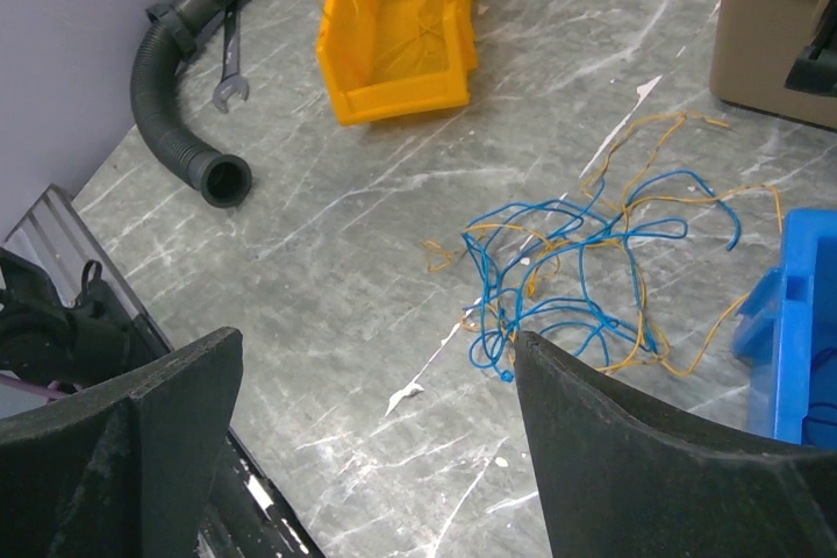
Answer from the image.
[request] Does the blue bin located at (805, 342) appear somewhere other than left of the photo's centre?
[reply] Yes
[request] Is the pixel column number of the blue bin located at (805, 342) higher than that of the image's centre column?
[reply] Yes
